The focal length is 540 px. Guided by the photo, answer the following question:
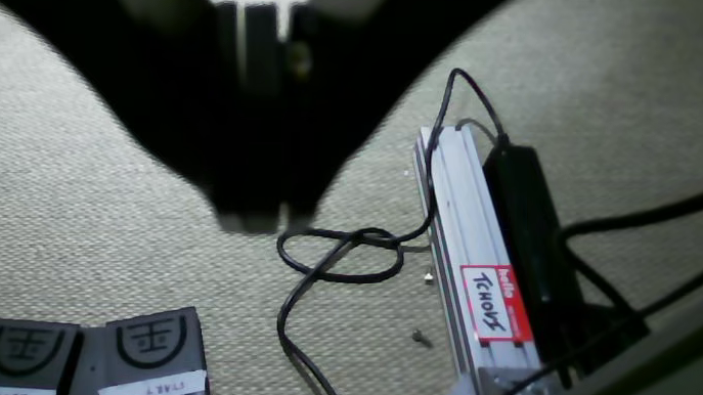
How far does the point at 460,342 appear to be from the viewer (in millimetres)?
591

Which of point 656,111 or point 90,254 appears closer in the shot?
point 90,254

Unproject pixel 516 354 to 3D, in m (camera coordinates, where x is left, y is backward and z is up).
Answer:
(-0.146, -0.562, -0.141)

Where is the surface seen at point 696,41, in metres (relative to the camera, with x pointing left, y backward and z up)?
(-0.528, -0.960, 0.249)

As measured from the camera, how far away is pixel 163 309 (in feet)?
1.96

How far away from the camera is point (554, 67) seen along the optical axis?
892mm

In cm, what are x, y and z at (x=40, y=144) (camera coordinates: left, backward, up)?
(41.9, -68.3, 6.8)

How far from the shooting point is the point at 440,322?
0.64 m

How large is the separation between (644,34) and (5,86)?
993 millimetres

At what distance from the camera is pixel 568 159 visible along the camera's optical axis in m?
0.80

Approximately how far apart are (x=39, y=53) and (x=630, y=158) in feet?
2.82

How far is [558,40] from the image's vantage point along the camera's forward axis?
92.5 cm

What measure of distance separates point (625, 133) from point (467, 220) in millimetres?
328

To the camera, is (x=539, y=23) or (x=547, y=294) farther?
(x=539, y=23)

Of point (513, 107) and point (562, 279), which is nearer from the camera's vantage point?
point (562, 279)

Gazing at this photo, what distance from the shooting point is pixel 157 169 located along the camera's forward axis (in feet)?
2.27

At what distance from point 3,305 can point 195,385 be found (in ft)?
0.80

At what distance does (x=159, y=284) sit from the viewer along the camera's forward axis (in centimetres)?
61.0

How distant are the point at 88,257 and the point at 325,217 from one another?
29.2cm

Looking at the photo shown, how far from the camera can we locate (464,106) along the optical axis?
0.83 meters

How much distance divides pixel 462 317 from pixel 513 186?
17.0 cm
